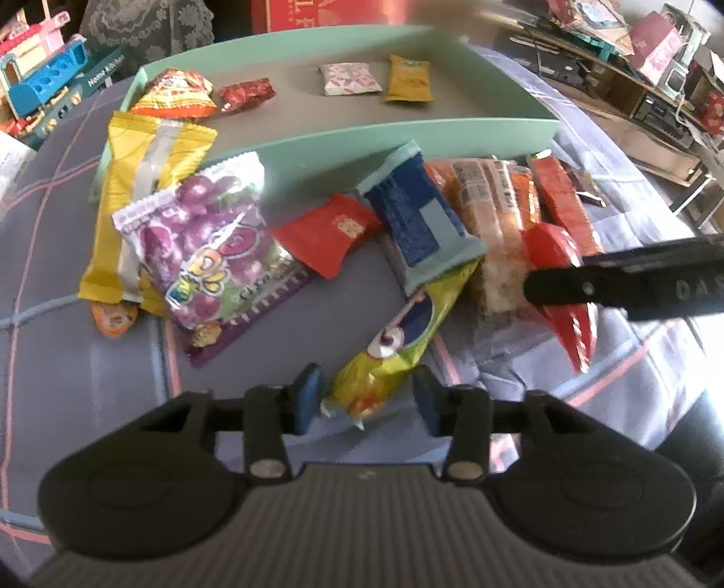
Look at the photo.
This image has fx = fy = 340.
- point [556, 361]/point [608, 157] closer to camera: point [556, 361]
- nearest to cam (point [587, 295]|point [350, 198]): point [587, 295]
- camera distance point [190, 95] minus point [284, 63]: -3 inches
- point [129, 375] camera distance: 6 inches
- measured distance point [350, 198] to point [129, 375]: 7 inches
